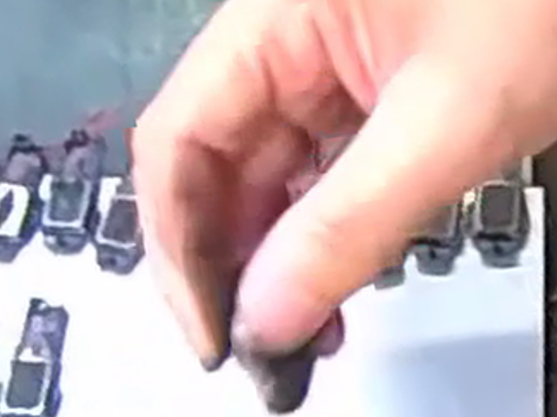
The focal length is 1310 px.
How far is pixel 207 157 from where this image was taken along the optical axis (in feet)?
0.84

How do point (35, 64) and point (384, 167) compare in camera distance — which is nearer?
point (384, 167)

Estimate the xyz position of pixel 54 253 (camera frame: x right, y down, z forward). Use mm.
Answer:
(-64, 13, 381)

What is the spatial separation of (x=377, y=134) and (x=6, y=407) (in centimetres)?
15.0

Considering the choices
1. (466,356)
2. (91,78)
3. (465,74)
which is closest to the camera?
(465,74)

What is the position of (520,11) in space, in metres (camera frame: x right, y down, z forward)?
(0.047, -0.039, 0.254)

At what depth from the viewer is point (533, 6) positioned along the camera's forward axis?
254 millimetres

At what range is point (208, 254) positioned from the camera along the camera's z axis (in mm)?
257

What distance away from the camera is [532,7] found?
10.02 inches

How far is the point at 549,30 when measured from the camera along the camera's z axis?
25.6 centimetres

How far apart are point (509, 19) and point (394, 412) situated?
0.14 meters

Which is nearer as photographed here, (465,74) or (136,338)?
(465,74)

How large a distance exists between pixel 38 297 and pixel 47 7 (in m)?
0.12

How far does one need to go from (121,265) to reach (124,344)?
0.077ft

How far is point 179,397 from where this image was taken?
0.36 m

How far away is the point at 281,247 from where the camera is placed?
0.26m

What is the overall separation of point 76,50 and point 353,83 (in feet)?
0.65

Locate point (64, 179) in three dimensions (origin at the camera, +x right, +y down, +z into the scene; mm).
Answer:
(-63, -9, 393)

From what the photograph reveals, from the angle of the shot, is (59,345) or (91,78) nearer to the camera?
(59,345)

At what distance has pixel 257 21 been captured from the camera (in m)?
0.26

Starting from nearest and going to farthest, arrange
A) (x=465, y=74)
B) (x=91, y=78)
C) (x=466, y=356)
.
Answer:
(x=465, y=74)
(x=466, y=356)
(x=91, y=78)

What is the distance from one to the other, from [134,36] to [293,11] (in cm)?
19.1

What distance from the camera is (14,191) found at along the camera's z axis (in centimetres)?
38.7
